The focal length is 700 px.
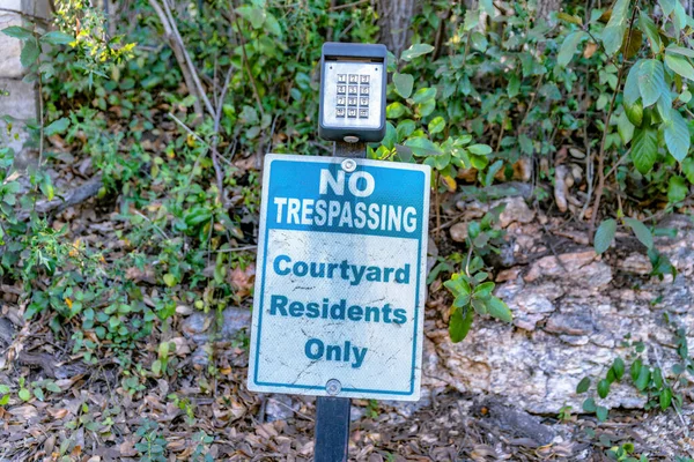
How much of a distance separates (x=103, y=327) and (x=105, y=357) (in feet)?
0.50

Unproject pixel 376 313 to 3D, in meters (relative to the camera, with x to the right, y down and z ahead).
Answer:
(0.08, 0.22, 1.87)

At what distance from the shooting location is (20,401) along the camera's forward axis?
10.6 feet

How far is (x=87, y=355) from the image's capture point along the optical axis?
135 inches

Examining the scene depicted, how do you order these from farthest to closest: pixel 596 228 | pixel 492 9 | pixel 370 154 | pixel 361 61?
pixel 596 228
pixel 492 9
pixel 370 154
pixel 361 61

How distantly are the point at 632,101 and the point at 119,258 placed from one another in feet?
8.77

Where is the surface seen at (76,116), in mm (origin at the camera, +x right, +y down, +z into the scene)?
(-1689, -720, 4379)

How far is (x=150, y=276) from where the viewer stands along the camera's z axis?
12.4 feet

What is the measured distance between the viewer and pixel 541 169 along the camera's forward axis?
4.16 metres

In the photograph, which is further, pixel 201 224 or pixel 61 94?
pixel 61 94

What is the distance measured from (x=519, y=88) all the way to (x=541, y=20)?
0.38 metres

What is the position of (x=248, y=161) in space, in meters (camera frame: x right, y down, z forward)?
(-0.61, -0.43, 4.30)

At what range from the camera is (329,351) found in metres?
1.86

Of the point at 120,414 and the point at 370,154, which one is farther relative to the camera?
the point at 120,414

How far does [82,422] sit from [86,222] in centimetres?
133

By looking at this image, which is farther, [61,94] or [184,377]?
[61,94]

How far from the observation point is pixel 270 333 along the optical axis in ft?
6.11

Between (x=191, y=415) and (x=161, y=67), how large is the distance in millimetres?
2407

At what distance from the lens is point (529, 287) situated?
12.4 ft

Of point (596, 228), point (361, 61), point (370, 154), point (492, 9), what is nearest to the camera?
point (361, 61)

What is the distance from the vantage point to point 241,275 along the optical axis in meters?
3.80

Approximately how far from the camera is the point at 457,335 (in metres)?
3.03

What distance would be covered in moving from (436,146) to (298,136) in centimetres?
176
